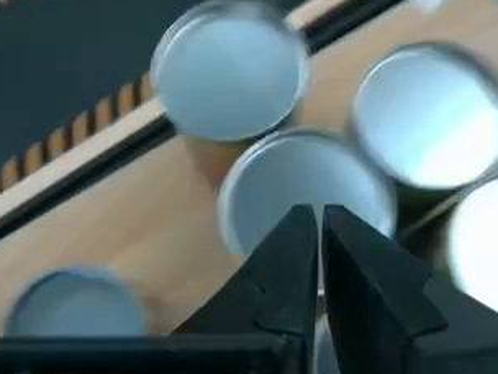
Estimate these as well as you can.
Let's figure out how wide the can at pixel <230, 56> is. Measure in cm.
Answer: 6.7
